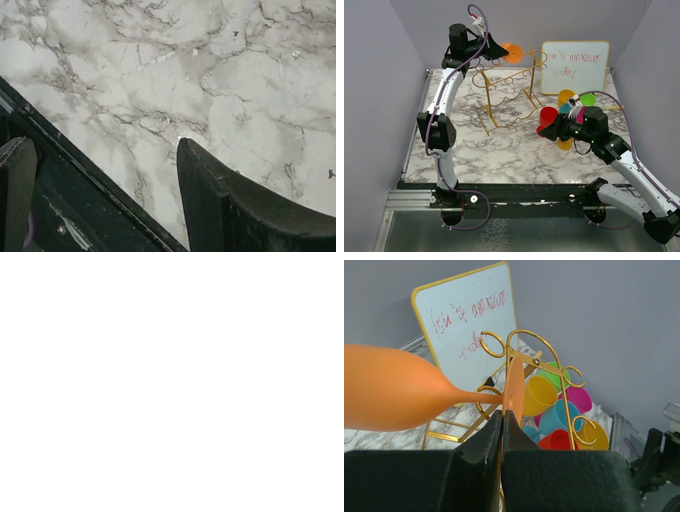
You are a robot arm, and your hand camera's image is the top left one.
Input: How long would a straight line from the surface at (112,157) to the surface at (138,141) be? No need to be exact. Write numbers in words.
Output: forty-two millimetres
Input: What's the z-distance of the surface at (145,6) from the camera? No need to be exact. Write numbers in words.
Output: four hundred forty-six millimetres
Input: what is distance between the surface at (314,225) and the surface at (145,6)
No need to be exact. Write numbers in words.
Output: four hundred twelve millimetres
